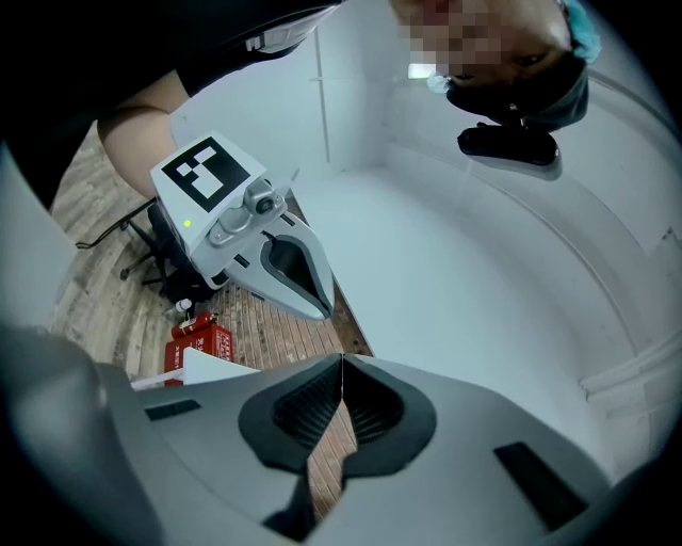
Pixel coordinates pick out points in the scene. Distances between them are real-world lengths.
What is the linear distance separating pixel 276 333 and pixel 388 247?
3.461ft

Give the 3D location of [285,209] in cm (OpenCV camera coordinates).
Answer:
(-6.0, -6.7, 15.6)

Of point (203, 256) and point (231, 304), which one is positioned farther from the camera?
point (231, 304)

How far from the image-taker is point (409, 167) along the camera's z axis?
196.8cm

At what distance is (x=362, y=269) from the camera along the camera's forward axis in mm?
1142

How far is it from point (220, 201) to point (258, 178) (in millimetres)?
39

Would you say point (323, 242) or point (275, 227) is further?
point (323, 242)

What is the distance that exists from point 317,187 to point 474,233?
78.40 inches

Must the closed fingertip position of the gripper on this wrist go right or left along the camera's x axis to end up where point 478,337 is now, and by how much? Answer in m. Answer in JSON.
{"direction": "right", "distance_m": 0.835}

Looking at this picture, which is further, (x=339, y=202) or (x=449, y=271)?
(x=339, y=202)

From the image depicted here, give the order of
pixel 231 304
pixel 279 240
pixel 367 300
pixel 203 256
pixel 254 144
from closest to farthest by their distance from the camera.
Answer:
pixel 203 256
pixel 279 240
pixel 367 300
pixel 231 304
pixel 254 144

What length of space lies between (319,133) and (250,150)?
0.939 m

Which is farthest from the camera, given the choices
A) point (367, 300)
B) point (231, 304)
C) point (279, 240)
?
point (231, 304)

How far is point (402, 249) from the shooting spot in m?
1.234

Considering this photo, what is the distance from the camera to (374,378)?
0.078 m

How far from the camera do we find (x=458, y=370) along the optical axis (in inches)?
26.69

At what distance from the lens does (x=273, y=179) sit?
81.09 inches

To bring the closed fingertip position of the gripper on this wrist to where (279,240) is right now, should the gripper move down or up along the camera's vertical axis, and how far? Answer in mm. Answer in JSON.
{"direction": "up", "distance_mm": 85}

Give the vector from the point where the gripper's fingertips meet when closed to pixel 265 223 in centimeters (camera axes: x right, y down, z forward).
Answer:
(-6.5, -10.1, 3.3)

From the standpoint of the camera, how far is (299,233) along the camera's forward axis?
0.523 ft

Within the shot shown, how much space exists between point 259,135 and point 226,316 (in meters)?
2.123

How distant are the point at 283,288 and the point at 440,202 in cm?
213.0

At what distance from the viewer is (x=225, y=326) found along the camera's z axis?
1.062 meters

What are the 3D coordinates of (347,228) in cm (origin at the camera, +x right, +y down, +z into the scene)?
(5.1, -41.3, 142.9)

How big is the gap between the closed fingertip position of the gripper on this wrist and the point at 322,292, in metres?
0.060

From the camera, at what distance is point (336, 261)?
120.5 centimetres

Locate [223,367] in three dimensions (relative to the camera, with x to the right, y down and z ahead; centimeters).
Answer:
(-52.0, 40.8, 54.8)
